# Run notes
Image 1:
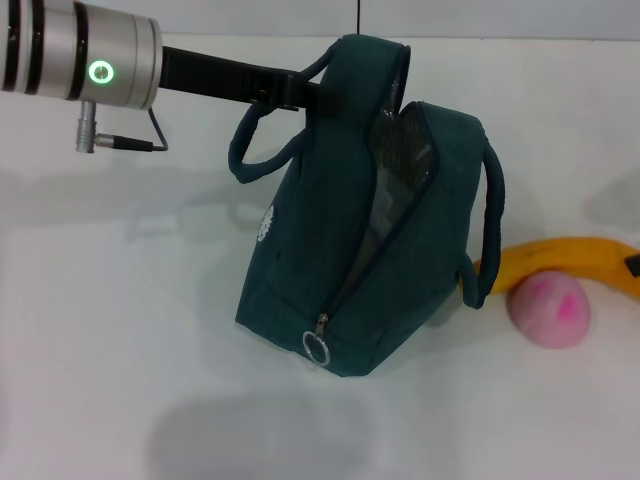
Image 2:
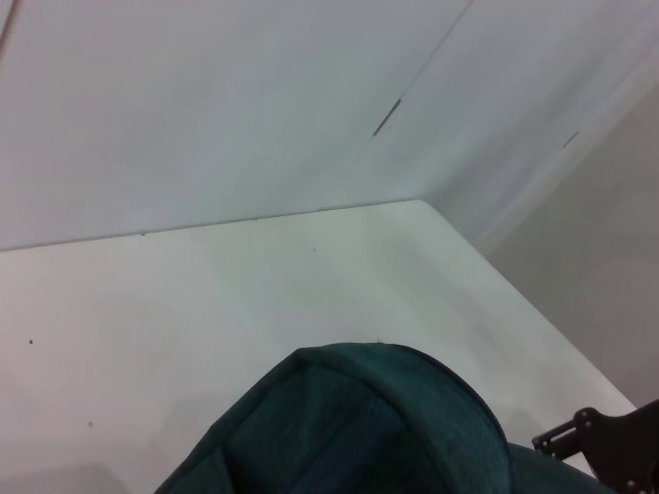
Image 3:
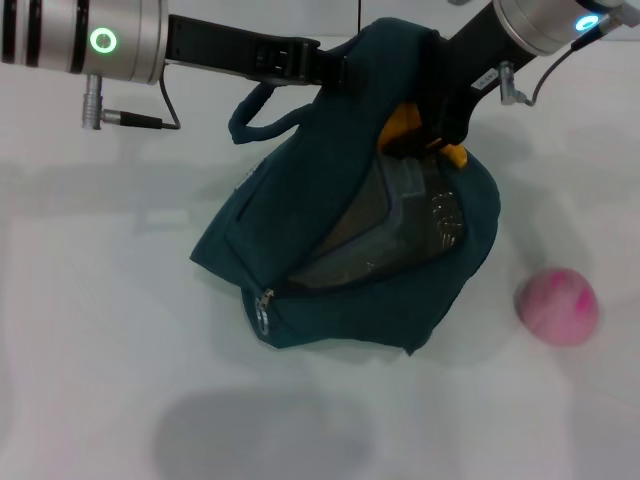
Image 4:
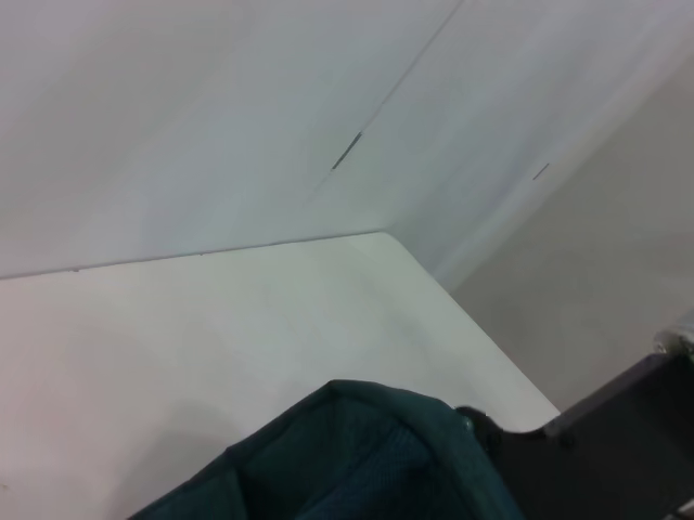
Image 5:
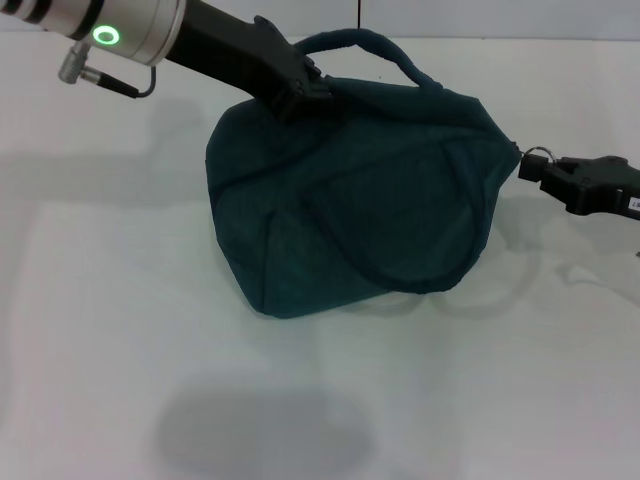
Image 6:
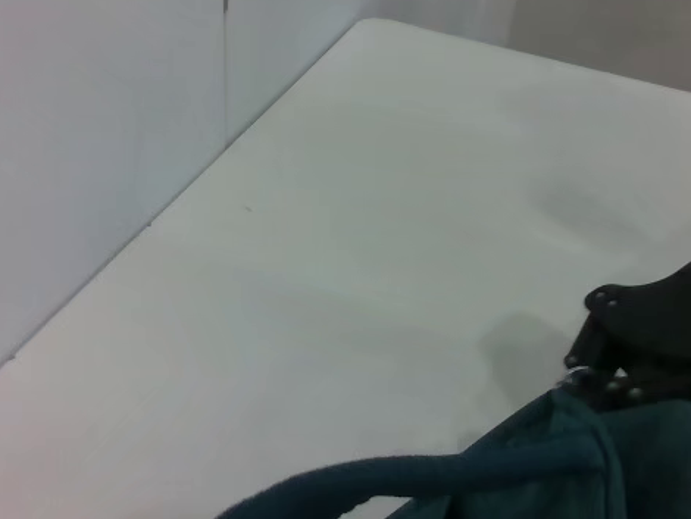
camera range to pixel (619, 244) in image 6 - 60.4 cm.
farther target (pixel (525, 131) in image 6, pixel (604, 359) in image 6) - Pixel (525, 131) in image 6.
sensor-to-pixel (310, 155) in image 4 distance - 54.6 cm.
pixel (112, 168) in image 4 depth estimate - 39.4 cm.
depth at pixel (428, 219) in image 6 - 60.6 cm.
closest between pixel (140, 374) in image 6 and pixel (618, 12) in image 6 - Pixel (140, 374) in image 6.
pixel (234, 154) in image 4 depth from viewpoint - 46.8 cm.
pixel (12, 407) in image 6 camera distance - 45.0 cm.
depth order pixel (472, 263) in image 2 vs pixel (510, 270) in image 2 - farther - Pixel (510, 270) in image 2.
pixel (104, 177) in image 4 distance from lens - 39.6 cm.
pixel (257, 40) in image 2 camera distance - 38.3 cm.
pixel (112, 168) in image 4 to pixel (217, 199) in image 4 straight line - 12.0 cm.
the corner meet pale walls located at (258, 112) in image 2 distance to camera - 44.4 cm.
